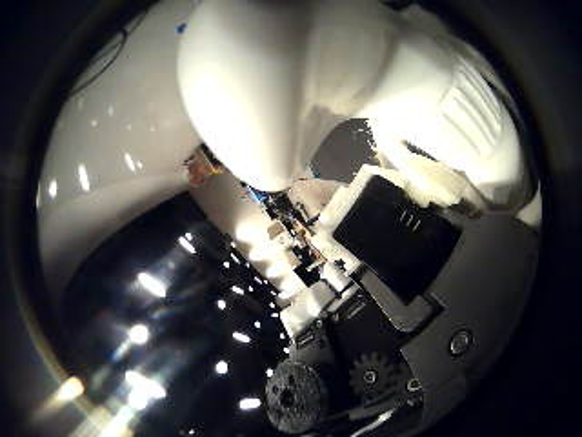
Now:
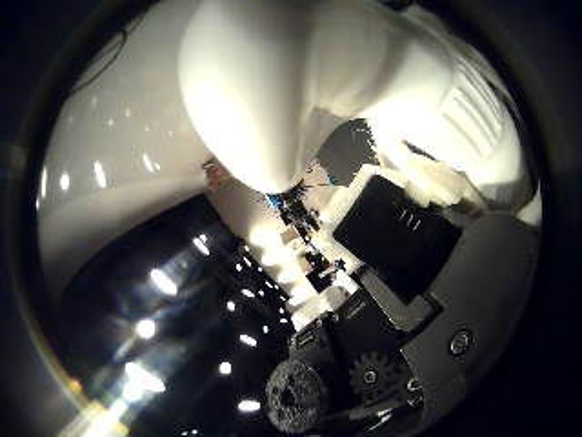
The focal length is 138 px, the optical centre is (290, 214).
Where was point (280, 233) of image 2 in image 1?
[267, 229]
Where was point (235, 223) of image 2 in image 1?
[221, 219]
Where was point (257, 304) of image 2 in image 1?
[248, 301]
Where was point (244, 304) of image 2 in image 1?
[235, 302]
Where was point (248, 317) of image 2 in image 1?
[239, 314]
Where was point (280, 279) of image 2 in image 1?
[269, 274]
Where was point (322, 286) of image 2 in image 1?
[310, 280]
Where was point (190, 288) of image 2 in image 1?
[180, 287]
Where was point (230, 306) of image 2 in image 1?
[220, 304]
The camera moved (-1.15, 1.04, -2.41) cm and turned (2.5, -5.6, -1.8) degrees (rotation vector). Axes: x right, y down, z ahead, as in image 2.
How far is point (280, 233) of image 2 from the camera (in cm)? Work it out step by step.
In image 1: (267, 229)
Lens distortion: small
Without the rotation = (267, 229) rotated by (-2.5, 5.6, 1.8) degrees = (280, 234)
Parallax in y = 234 − 233 = 1 px, too small to triangulate
Depth ≈ 602.2 cm
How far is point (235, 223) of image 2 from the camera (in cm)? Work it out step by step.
In image 1: (221, 219)
Lens distortion: small
Without the rotation = (221, 219) rotated by (-2.5, 5.6, 1.8) degrees = (237, 223)
Parallax in x = 237 − 235 = 2 px, too small to triangulate
Depth ≈ 584.6 cm
